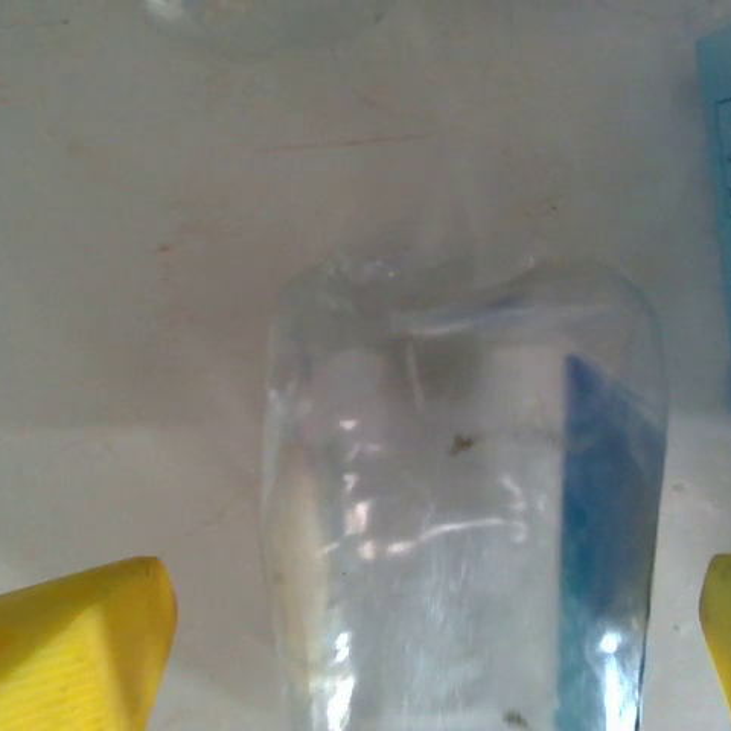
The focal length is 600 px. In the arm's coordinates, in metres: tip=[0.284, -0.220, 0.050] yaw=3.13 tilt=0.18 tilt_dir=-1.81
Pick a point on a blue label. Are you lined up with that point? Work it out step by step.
Blue label: at (600, 503)
Where the gripper would land: (431, 526)
Error right in the image: about 0.033 m
Error up in the image: about 0.002 m
Image right, in the arm's axes = (cos(yaw), sin(yaw)) = (cos(3.13), sin(3.13)) = (-1.000, 0.012)
Image up, in the arm's axes = (-sin(yaw), cos(yaw)) = (-0.012, -1.000)
Move = error right * image right + error up * image up = 0.033 * (-1.000, 0.012) + 0.002 * (-0.012, -1.000) = (-0.033, -0.002) m
Target = tip + move = (0.284, -0.220) + (-0.033, -0.002) = (0.251, -0.222) m
Distance to move = sqrt((-0.033)^2 + (-0.002)^2) = 0.033 m
Lined up (within 0.02 m)? 0.033 >= 0.02, so no
